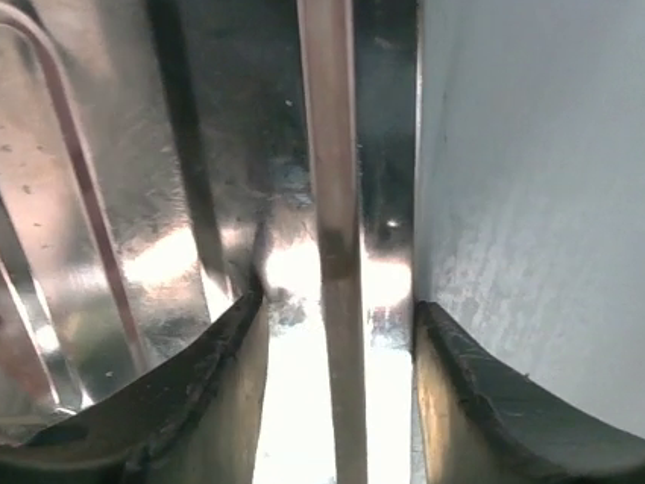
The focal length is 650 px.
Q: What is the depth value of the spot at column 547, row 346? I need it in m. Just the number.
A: 0.158
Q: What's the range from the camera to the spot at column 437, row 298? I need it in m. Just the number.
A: 0.150
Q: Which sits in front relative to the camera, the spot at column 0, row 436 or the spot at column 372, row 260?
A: spot at column 372, row 260
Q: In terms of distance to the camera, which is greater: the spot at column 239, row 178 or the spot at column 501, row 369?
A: spot at column 239, row 178
